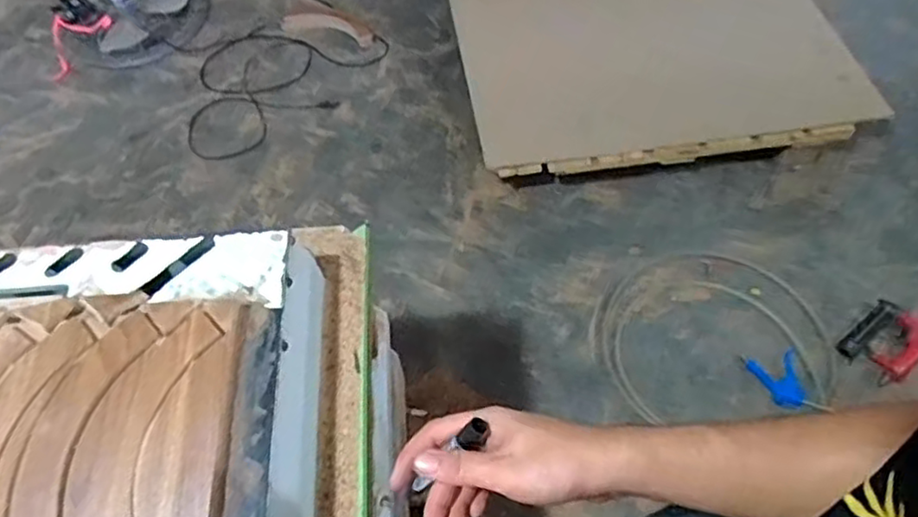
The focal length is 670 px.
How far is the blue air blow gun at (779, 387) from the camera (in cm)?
160.8
